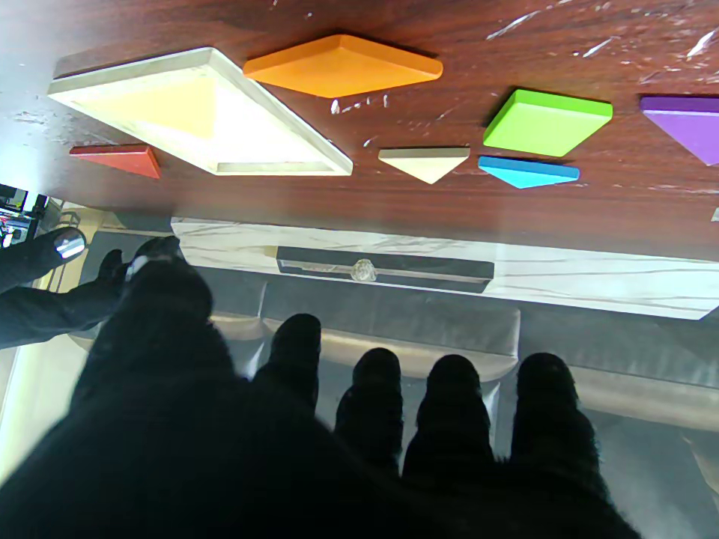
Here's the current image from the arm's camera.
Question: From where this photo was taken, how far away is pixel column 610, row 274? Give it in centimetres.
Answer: 54.7 centimetres

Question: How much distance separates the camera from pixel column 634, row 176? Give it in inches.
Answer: 11.1 inches

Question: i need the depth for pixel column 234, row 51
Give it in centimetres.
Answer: 20.0 centimetres

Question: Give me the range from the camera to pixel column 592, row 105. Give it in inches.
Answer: 7.8 inches

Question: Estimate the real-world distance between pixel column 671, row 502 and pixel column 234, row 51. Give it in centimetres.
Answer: 65.1 centimetres

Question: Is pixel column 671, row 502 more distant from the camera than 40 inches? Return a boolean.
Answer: False

